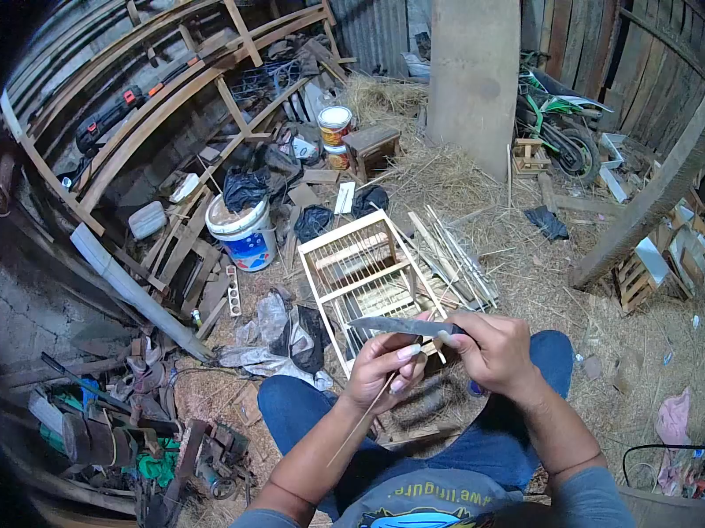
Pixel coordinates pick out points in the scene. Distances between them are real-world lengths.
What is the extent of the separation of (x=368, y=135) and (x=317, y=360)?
110.5 centimetres

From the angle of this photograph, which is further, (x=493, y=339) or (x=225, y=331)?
(x=225, y=331)

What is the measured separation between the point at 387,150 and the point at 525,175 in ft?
2.762

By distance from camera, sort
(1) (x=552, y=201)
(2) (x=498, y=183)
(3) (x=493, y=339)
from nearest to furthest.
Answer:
(3) (x=493, y=339) < (1) (x=552, y=201) < (2) (x=498, y=183)

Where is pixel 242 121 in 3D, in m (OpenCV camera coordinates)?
(-0.594, -0.748, 1.214)

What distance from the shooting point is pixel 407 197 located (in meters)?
1.368

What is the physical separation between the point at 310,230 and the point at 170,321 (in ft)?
2.609

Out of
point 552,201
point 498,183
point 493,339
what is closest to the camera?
point 493,339

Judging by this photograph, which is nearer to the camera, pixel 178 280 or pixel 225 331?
pixel 225 331

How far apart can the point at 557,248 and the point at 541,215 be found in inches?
8.24

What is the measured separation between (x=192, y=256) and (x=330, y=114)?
3.573 feet

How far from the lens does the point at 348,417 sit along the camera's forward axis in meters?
0.315

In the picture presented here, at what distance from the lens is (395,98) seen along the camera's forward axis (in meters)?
1.648

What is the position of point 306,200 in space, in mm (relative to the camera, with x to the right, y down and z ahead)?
(-257, -348, 1464)

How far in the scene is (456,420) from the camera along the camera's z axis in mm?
798

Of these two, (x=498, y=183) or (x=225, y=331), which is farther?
(x=498, y=183)

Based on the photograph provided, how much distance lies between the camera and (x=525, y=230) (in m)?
1.128

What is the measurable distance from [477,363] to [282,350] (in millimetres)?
905

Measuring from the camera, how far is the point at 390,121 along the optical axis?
1643 mm

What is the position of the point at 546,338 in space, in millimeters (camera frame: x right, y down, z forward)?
(407, 158, 450)

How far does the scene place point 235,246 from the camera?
1.191 m

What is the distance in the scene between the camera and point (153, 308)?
90.7 cm

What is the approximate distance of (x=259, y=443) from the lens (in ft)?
2.822
